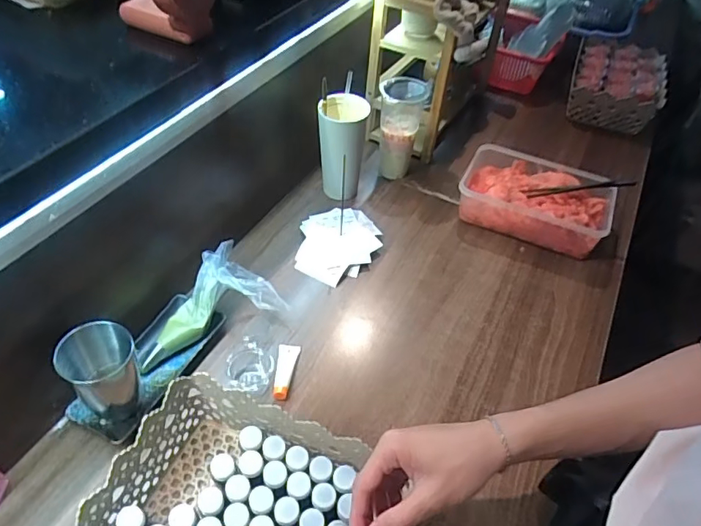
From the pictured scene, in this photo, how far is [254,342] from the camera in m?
0.702

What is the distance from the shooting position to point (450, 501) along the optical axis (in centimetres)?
40.4

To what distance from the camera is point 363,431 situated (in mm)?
648

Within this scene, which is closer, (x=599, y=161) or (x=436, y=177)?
(x=436, y=177)

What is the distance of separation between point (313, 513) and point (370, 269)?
40.7cm

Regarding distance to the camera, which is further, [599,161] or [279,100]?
[599,161]

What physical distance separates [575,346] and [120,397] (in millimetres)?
626

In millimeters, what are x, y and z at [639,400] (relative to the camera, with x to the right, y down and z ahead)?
(250, 119, 441)

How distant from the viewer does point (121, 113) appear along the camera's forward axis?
49.1cm

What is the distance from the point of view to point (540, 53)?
4.264 ft

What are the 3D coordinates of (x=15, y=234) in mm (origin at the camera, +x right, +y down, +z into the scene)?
(-302, -26, 459)

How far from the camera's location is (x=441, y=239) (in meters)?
0.917

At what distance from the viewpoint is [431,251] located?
884mm

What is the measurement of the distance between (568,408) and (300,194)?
0.617 m

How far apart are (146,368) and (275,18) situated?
49.7 cm

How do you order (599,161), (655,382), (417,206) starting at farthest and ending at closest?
1. (599,161)
2. (417,206)
3. (655,382)

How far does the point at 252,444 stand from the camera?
57.4 centimetres

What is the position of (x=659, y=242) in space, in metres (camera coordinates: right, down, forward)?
(1.223, -0.079, 2.012)

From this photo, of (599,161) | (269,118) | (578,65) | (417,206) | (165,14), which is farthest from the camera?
(578,65)

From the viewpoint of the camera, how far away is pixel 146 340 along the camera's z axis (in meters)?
0.698

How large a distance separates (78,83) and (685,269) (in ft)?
7.345

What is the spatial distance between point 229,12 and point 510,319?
1.934 ft

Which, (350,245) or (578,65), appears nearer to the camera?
(350,245)
